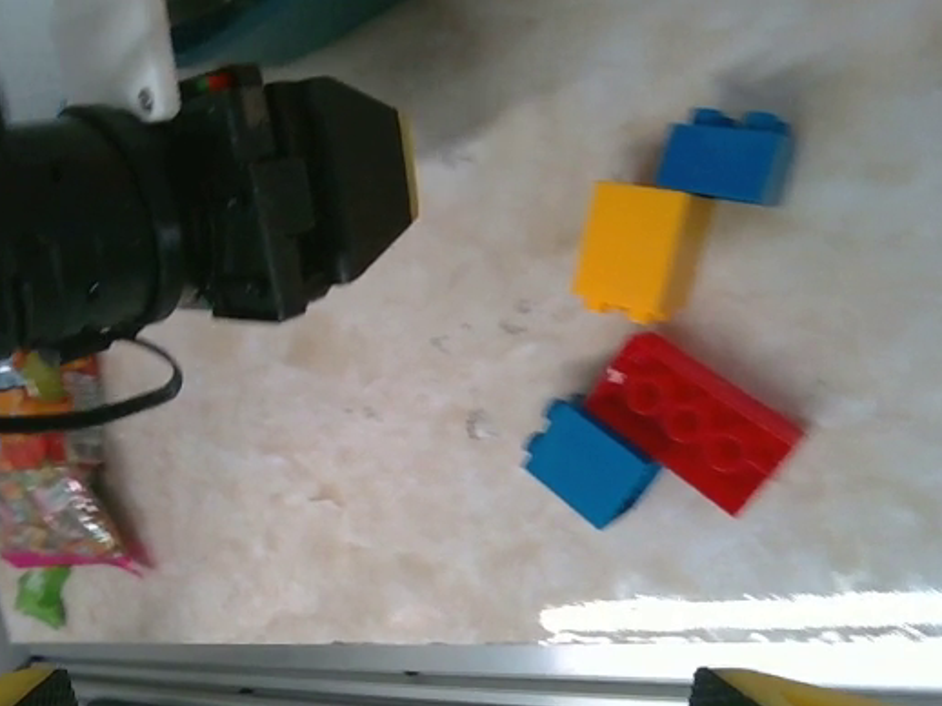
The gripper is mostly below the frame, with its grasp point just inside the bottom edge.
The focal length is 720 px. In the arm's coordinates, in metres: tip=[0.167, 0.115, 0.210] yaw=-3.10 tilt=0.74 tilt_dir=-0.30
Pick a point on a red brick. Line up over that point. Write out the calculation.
Red brick: pixel (693, 421)
Going straight down, the gripper lands at: (749, 446)
Error right in the picture: about -0.018 m
Error up in the picture: about 0.006 m
Picture right, in the arm's axes = (cos(yaw), sin(yaw)) = (cos(-3.10), sin(-3.10)) = (-0.999, -0.042)
Picture up, in the arm's axes = (-sin(yaw), cos(yaw)) = (0.042, -0.999)
Move = error right * picture right + error up * picture up = -0.018 * (-0.999, -0.042) + 0.006 * (0.042, -0.999) = (0.018, -0.005) m
Target = tip + move = (0.167, 0.115) + (0.018, -0.005) = (0.185, 0.110) m
Length of the move = sqrt(0.018^2 + (-0.005)^2) = 0.019 m
Lined up before the move (within 0.02 m)? 0.019 < 0.02, so yes
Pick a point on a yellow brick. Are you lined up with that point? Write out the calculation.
Yellow brick: pixel (635, 252)
Going straight down, the gripper lands at: (749, 446)
Error right in the picture: about -0.039 m
Error up in the picture: about 0.061 m
Picture right, in the arm's axes = (cos(yaw), sin(yaw)) = (cos(-3.10), sin(-3.10)) = (-0.999, -0.042)
Picture up, in the arm's axes = (-sin(yaw), cos(yaw)) = (0.042, -0.999)
Move = error right * picture right + error up * picture up = -0.039 * (-0.999, -0.042) + 0.061 * (0.042, -0.999) = (0.042, -0.059) m
Target = tip + move = (0.167, 0.115) + (0.042, -0.059) = (0.209, 0.056) m
Length of the move = sqrt(0.042^2 + (-0.059)^2) = 0.072 m
Lined up (within 0.02 m)? 0.072 >= 0.02, so no
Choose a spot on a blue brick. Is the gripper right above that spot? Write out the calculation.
Blue brick: pixel (726, 153)
Going straight down, the gripper lands at: (749, 446)
Error right in the picture: about -0.013 m
Error up in the picture: about 0.089 m
Picture right, in the arm's axes = (cos(yaw), sin(yaw)) = (cos(-3.10), sin(-3.10)) = (-0.999, -0.042)
Picture up, in the arm's axes = (-sin(yaw), cos(yaw)) = (0.042, -0.999)
Move = error right * picture right + error up * picture up = -0.013 * (-0.999, -0.042) + 0.089 * (0.042, -0.999) = (0.017, -0.088) m
Target = tip + move = (0.167, 0.115) + (0.017, -0.088) = (0.184, 0.027) m
Length of the move = sqrt(0.017^2 + (-0.088)^2) = 0.090 m
Lined up (within 0.02 m)? 0.090 >= 0.02, so no
